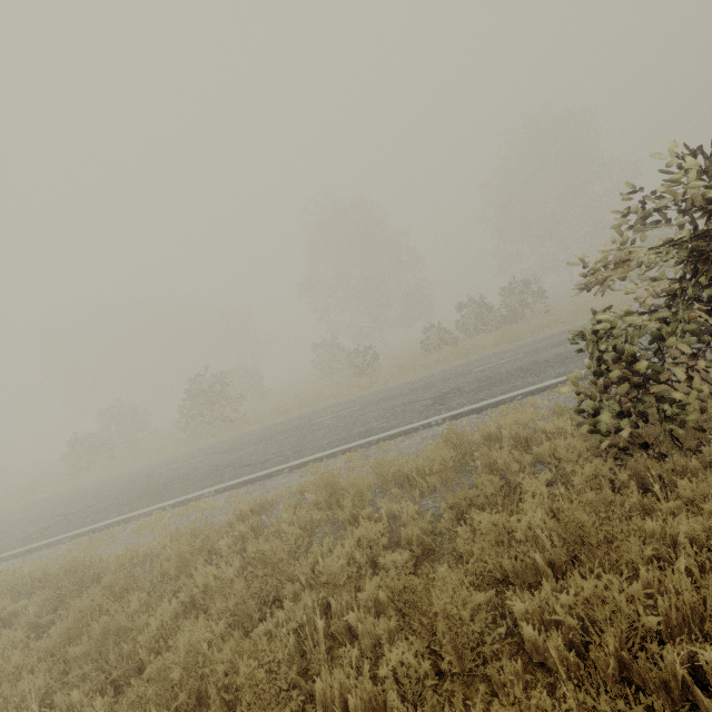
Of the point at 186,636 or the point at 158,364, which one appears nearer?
the point at 186,636

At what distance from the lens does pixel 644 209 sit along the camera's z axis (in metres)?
4.67

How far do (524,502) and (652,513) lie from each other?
1.21 metres

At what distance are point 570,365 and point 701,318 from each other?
5401mm

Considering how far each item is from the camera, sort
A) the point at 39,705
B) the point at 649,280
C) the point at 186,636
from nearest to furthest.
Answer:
the point at 186,636 < the point at 39,705 < the point at 649,280

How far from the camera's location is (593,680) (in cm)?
244

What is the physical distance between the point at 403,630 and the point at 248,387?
26333 millimetres

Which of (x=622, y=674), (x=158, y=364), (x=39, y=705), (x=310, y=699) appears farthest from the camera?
(x=158, y=364)

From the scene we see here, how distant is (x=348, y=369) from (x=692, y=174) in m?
24.6

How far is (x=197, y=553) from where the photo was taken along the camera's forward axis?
5.70 metres

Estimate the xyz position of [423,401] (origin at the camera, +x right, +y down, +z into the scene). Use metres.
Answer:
(1.96, 1.31, 10.38)

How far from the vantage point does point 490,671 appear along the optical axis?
2586 millimetres

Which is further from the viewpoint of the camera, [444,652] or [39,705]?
[39,705]

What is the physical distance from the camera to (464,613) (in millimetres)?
2857

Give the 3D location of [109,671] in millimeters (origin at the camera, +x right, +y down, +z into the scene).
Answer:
(-2885, 3693, 4168)

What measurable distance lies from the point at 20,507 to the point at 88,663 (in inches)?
625

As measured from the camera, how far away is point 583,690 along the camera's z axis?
2338 mm

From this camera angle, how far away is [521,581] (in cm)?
353

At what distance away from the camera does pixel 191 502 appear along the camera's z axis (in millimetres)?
8719

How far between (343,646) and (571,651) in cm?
187

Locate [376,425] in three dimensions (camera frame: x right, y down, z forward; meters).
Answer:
(0.55, 1.86, 9.55)

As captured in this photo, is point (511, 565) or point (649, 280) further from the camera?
point (649, 280)
